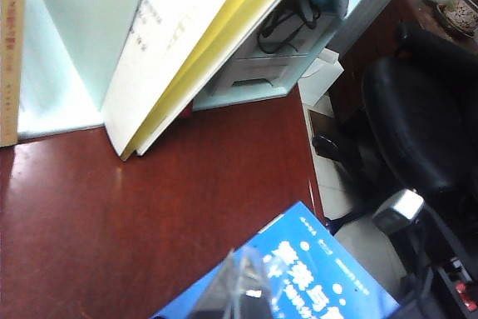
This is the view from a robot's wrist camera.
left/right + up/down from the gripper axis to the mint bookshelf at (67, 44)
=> 18.4 cm left, 3.0 cm down.
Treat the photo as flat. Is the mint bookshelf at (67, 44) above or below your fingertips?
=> Above.
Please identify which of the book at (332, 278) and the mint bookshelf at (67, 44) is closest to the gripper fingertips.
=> The book.
